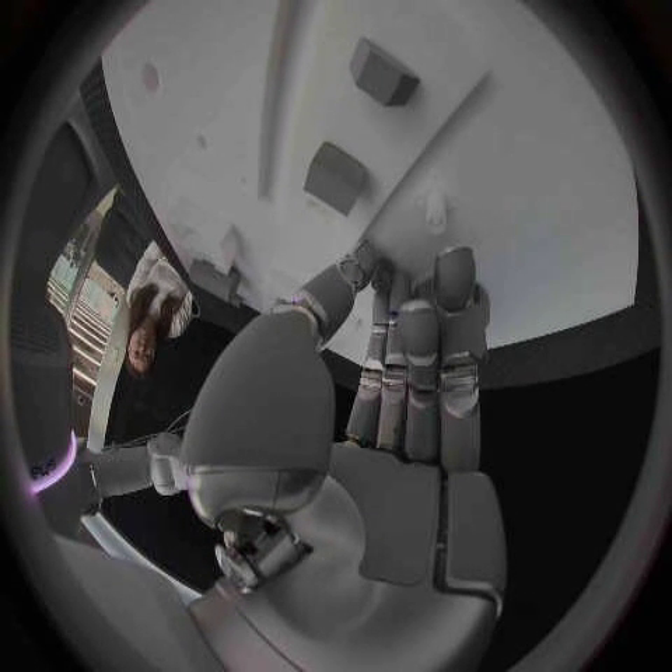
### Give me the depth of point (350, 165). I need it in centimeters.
Approx. 6.5 centimeters.

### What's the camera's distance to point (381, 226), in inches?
Approx. 4.0 inches.

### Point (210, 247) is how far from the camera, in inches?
Approx. 5.8 inches.

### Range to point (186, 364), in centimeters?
Approx. 107.4 centimeters.

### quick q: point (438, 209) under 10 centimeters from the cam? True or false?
True.

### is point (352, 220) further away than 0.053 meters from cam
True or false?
True.

